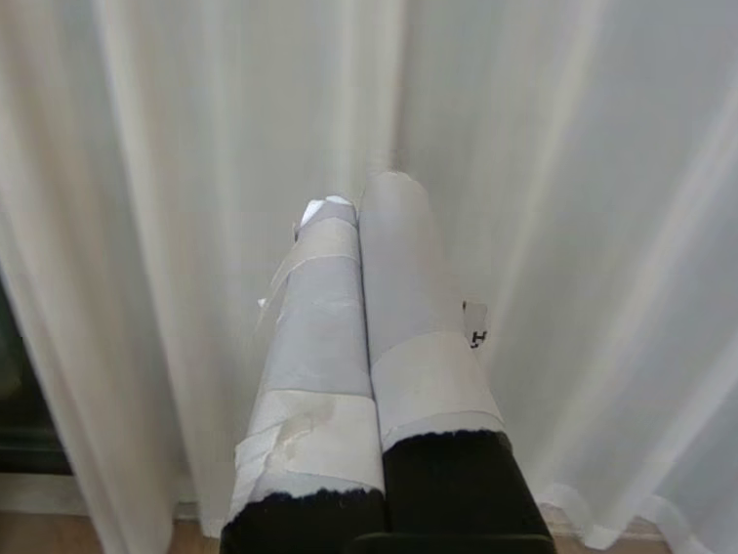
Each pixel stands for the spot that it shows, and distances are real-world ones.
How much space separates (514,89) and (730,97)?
0.656 feet

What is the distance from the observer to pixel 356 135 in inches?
23.14

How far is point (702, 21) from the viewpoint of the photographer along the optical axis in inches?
21.74

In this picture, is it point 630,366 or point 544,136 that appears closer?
point 544,136

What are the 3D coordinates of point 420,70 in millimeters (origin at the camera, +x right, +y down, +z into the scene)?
(47, -192, 583)

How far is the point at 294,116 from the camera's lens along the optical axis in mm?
592

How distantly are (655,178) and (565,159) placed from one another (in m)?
0.090

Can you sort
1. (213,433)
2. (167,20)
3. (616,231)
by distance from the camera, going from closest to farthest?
(167,20)
(616,231)
(213,433)

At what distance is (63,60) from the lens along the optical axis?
520 millimetres

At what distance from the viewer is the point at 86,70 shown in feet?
1.726

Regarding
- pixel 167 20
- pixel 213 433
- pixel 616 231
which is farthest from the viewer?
pixel 213 433

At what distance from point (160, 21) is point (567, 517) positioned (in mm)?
1096

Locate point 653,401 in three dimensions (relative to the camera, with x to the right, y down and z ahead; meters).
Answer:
(0.404, 0.177, 0.937)

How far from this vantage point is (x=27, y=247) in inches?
22.20

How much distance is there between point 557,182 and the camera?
66.7cm

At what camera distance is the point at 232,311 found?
0.782 m

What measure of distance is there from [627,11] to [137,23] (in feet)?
1.374

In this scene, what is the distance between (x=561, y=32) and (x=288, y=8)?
0.237 metres

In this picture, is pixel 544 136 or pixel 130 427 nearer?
pixel 544 136

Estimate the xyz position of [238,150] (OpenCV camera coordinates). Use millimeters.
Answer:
(-132, -127, 619)

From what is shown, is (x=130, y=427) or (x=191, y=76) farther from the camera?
(x=130, y=427)

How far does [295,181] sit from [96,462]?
0.477m

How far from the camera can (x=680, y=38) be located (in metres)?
0.563
